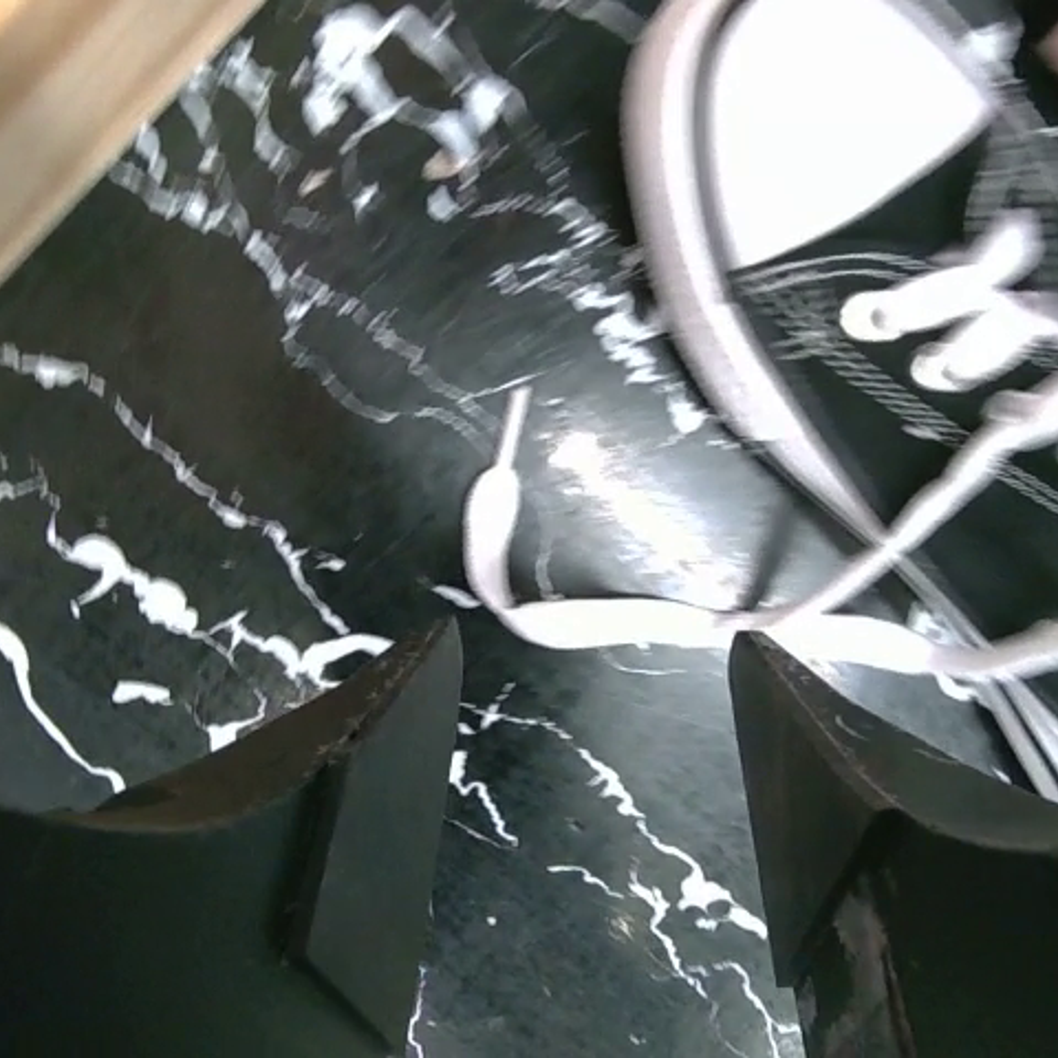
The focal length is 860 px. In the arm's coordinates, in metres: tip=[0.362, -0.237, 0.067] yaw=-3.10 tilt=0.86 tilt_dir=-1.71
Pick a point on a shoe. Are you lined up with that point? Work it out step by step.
Shoe: at (884, 263)
Where the gripper would land if lowered straight down: (568, 623)
Offset right in the image ≈ 0.053 m
Offset up in the image ≈ 0.070 m
Image right, in the arm's axes = (cos(yaw), sin(yaw)) = (cos(-3.10), sin(-3.10)) = (-0.999, -0.042)
Image up, in the arm's axes = (-sin(yaw), cos(yaw)) = (0.042, -0.999)
Move = offset right * image right + offset up * image up = 0.053 * (-0.999, -0.042) + 0.070 * (0.042, -0.999) = (-0.050, -0.072) m
Target = tip + move = (0.362, -0.237) + (-0.050, -0.072) = (0.312, -0.309) m
Distance to move = sqrt((-0.050)^2 + (-0.072)^2) = 0.088 m
Lined up (within 0.02 m)? 0.088 >= 0.02, so no
